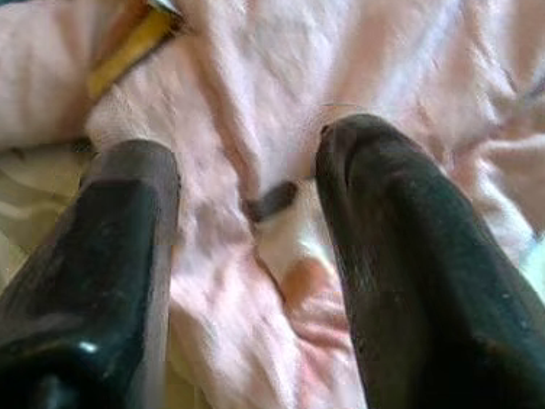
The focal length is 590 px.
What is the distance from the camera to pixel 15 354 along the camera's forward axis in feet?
0.213

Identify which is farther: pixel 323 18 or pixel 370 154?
pixel 323 18

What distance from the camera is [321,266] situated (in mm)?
218

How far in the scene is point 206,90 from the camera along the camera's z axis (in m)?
0.209

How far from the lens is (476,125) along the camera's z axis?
0.782ft

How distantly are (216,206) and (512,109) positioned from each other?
0.127m

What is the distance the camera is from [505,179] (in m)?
0.236

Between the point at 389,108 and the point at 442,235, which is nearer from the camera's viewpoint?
the point at 442,235

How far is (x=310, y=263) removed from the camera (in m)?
0.218

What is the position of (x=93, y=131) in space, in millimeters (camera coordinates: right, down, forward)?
(-65, -26, 207)

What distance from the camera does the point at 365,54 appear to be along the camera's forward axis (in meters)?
0.233

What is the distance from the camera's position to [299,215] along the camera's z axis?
0.726ft

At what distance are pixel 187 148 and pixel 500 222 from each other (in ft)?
0.410

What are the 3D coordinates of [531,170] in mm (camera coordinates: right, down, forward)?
(102, -13, 236)

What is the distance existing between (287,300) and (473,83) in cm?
11.6

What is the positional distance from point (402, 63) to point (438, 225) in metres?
0.179

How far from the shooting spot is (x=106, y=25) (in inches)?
9.19

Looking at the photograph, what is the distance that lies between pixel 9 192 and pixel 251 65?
11.9 cm

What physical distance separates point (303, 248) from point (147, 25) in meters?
0.102

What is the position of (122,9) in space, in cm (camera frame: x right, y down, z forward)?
(-5.9, -7.6, 22.6)
